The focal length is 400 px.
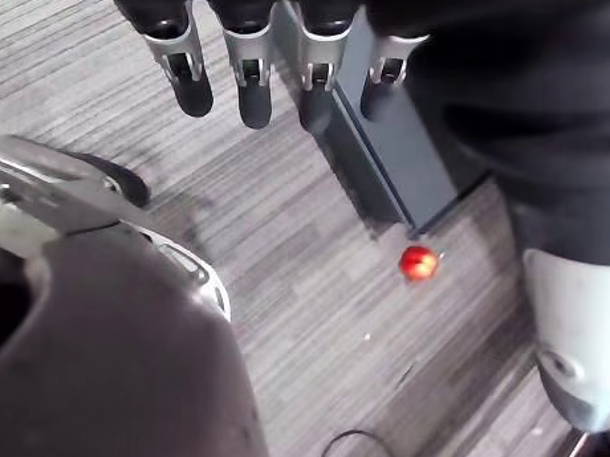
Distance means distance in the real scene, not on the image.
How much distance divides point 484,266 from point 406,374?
0.294 m

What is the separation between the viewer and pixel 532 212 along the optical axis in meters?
0.085

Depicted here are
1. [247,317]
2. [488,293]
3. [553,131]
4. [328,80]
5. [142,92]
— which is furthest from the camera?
[488,293]

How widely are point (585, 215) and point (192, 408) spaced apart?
0.433 ft

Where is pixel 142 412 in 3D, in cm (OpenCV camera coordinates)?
(-5.0, 5.7, 12.5)

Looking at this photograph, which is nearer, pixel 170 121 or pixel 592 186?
pixel 592 186

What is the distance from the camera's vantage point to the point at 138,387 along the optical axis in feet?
0.431

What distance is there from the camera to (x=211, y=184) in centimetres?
64.1

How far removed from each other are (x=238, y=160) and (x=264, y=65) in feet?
1.734

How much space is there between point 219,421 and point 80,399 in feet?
0.179

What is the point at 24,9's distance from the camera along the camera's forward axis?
496 millimetres

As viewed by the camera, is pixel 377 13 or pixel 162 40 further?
pixel 162 40

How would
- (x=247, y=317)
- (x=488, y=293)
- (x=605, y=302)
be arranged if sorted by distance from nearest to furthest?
(x=605, y=302), (x=247, y=317), (x=488, y=293)

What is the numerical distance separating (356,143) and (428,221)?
0.560 feet

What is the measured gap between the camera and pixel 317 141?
2.355ft

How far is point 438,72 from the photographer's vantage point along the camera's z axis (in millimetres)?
72

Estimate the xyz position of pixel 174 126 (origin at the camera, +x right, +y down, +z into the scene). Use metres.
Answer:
(-0.201, -0.158, 0.612)

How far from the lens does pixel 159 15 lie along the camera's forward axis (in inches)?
3.63

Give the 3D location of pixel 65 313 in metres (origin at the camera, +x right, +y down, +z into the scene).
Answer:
(-0.082, 0.029, 0.138)

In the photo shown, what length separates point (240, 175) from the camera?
0.661 m

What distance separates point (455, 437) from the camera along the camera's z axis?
87.7cm

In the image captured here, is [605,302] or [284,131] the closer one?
[605,302]

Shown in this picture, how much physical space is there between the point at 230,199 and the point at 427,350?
513 millimetres
